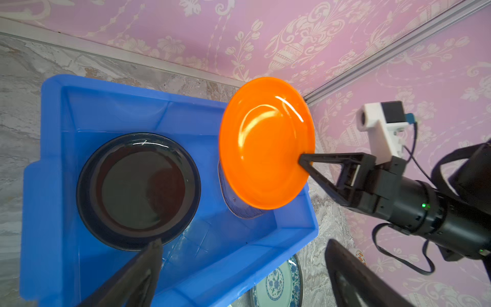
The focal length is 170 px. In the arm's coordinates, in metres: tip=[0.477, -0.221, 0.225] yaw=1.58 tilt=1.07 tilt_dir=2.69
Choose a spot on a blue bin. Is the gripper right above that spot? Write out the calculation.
Blue bin: pixel (53, 186)
Where the gripper would land: (148, 243)
Gap right in the image ≈ -0.098 m
Gap up in the image ≈ 0.041 m
Image right, in the arm's axes = (cos(yaw), sin(yaw)) = (cos(1.58), sin(1.58)) = (-0.009, 1.000)
Image up, in the arm's axes = (-sin(yaw), cos(yaw)) = (-1.000, -0.009)
Move = gap right · image right + gap up · image up = -0.098 · (-0.009, 1.000) + 0.041 · (-1.000, -0.009) = (-0.040, -0.098) m
Target = tip + move = (0.477, -0.221) + (-0.040, -0.098) = (0.437, -0.319) m
Length of the move = √((-0.040)² + (-0.098)²) = 0.106 m
Lined up (within 0.02 m)? 0.106 ≥ 0.02, so no
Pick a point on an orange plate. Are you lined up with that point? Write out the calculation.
Orange plate: pixel (265, 143)
Where the gripper would land: (148, 243)
Gap right in the image ≈ 0.083 m
Gap up in the image ≈ 0.110 m
Image right, in the arm's axes = (cos(yaw), sin(yaw)) = (cos(1.58), sin(1.58)) = (-0.009, 1.000)
Image up, in the arm's axes = (-sin(yaw), cos(yaw)) = (-1.000, -0.009)
Move = gap right · image right + gap up · image up = 0.083 · (-0.009, 1.000) + 0.110 · (-1.000, -0.009) = (-0.111, 0.082) m
Target = tip + move = (0.477, -0.221) + (-0.111, 0.082) = (0.366, -0.139) m
Length of the move = √((-0.111)² + 0.082²) = 0.138 m
Lined up (within 0.02 m)? 0.138 ≥ 0.02, so no
